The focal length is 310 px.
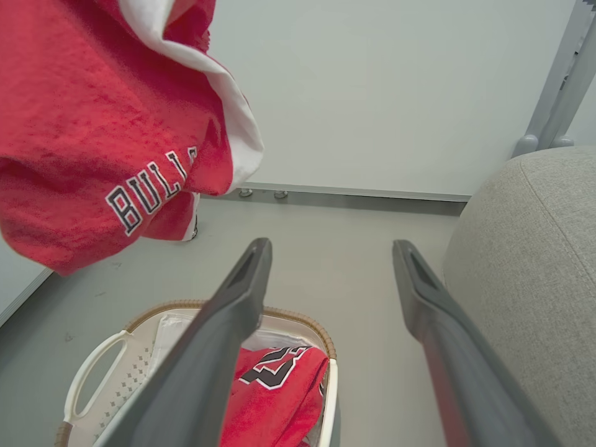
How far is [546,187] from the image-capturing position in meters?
0.295

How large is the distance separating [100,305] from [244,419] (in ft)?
1.557

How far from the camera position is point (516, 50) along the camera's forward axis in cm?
48.8

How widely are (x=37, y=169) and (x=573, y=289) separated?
0.351 m

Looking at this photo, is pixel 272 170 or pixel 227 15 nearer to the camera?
pixel 227 15

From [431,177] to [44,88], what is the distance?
687 millimetres

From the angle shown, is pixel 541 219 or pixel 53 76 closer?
pixel 53 76

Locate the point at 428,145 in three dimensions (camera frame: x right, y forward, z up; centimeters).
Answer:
(27.9, 63.2, 16.7)

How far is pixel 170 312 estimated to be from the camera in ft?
1.488

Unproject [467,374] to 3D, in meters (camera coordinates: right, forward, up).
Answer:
(0.035, 0.059, -0.031)

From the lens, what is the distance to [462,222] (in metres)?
0.417

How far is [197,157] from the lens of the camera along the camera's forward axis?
19.4cm

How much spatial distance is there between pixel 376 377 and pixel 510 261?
0.992ft

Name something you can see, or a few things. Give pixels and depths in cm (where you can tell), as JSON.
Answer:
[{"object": "white liner", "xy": [172, 328]}, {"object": "basket", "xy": [138, 363], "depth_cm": 44.0}]

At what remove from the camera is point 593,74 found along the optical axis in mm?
478

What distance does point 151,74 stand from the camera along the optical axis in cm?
16.4

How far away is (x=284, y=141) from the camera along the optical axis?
703mm

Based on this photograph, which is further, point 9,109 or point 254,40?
point 254,40
